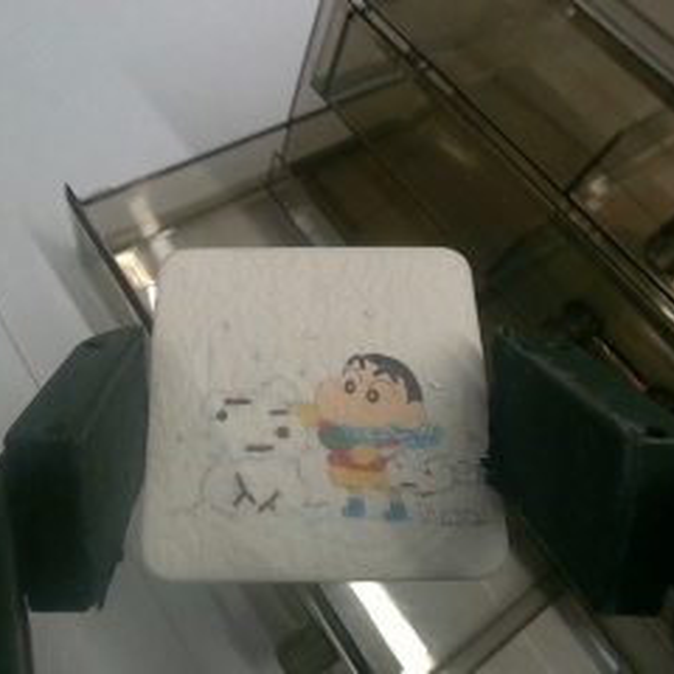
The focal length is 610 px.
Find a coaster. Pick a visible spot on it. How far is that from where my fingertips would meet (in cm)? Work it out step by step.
Where the fingertips would meet: at (314, 372), depth ~ 11.2 cm
Coaster: at (318, 428), depth ~ 8.7 cm
Ahead = object depth - fingertip depth = 8.7 - 11.2 = -2.5 cm
Right of the fingertips ~ -0.1 cm
Down from the fingertips ~ 0.6 cm
Distance = sqrt(ahead**2 + right**2 + down**2) = sqrt((-2.5)**2 + (-0.1)**2 + 0.6**2) = 2.6 cm
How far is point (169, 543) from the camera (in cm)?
8.2
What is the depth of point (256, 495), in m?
0.084
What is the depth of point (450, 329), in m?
0.093
